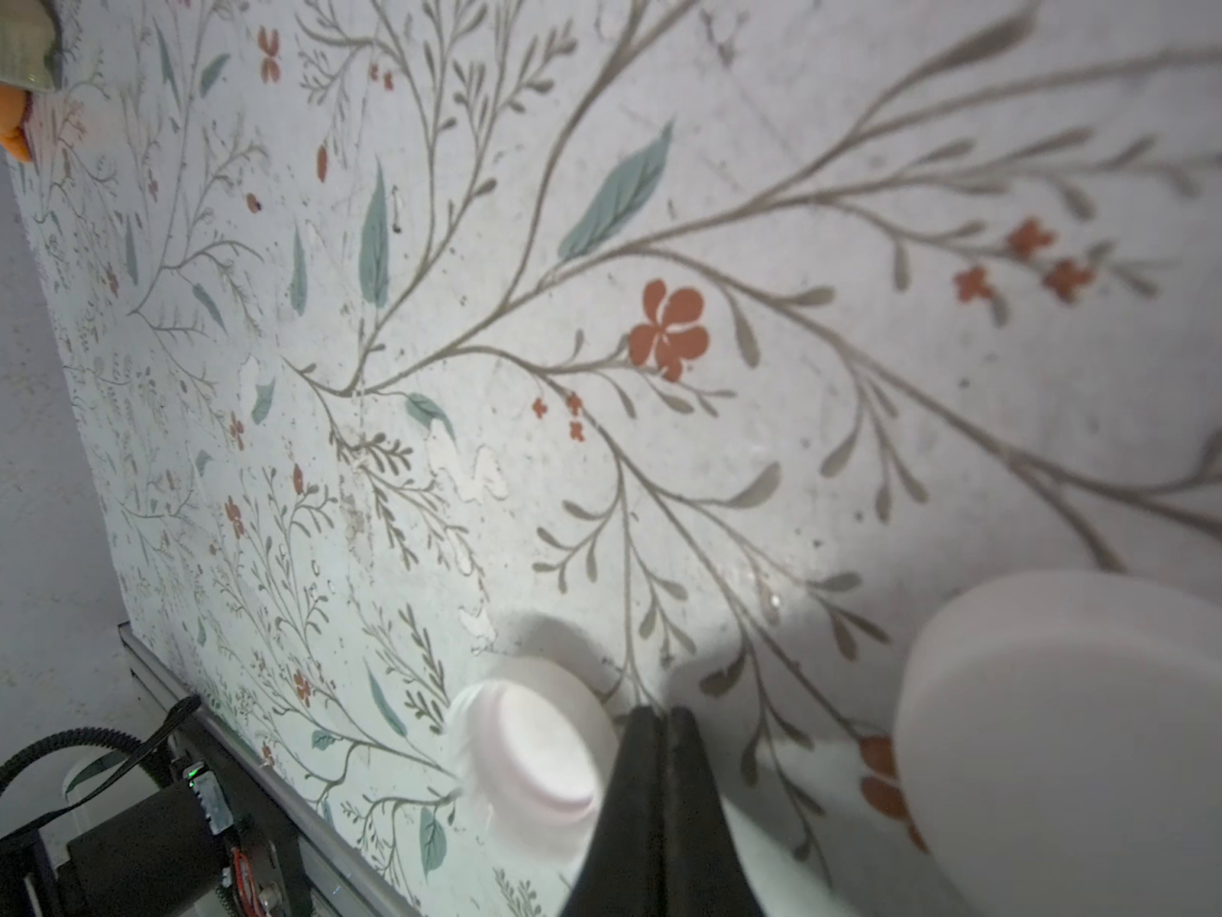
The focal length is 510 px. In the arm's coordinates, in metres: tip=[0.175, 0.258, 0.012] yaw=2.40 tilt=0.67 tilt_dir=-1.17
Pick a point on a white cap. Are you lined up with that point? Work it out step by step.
White cap: pixel (534, 740)
Spot straight below the gripper: (676, 730)
Error right in the image: about -0.040 m
Error up in the image: about -0.020 m
Image right, in the arm's axes = (cos(yaw), sin(yaw)) = (cos(2.40), sin(2.40)) = (-0.737, 0.675)
Image up, in the arm's axes = (-sin(yaw), cos(yaw)) = (-0.675, -0.737)
Move = error right * image right + error up * image up = -0.040 * (-0.737, 0.675) + (-0.020) * (-0.675, -0.737) = (0.043, -0.012) m
New position = tip + move = (0.175, 0.258) + (0.043, -0.012) = (0.218, 0.246) m
Length of the move = sqrt(0.043^2 + (-0.012)^2) = 0.045 m
Lined up (within 0.02 m)? 0.045 >= 0.02, so no
